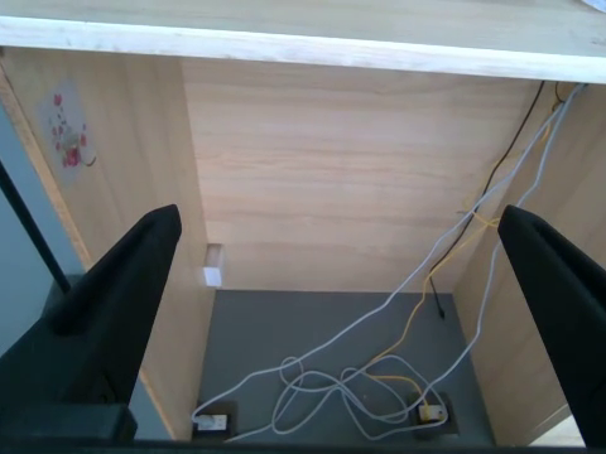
Operator: How far off is point (222, 173) from whoever took this picture?
1. 957 millimetres 2. 494 millimetres
Robot: 1
Operator: What is the distance between the camera and the table at (288, 43)?
1. 279 millimetres 2. 178 millimetres
Robot: 1
Operator: What's the camera's distance to point (415, 145)?
1. 923 millimetres 2. 1545 millimetres
Robot: 1
